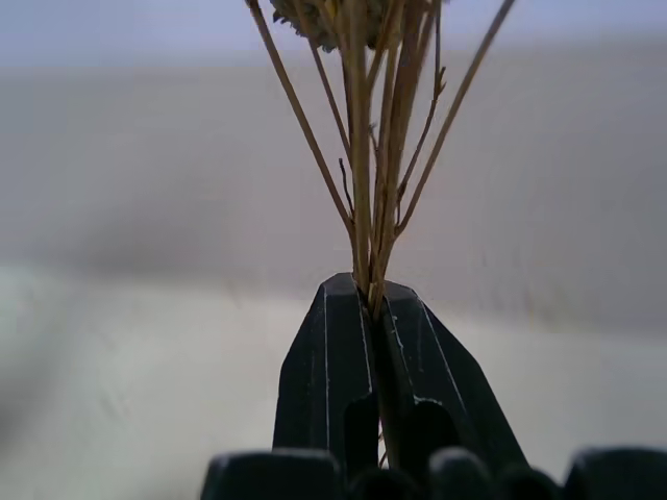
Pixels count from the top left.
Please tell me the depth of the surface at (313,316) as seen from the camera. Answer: 76mm.
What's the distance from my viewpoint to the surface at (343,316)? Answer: 75mm.
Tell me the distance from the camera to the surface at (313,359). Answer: 66mm.
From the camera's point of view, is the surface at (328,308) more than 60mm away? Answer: Yes.
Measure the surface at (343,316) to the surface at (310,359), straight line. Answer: 12mm.
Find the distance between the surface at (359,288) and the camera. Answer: 84mm.
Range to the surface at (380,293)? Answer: 80mm.
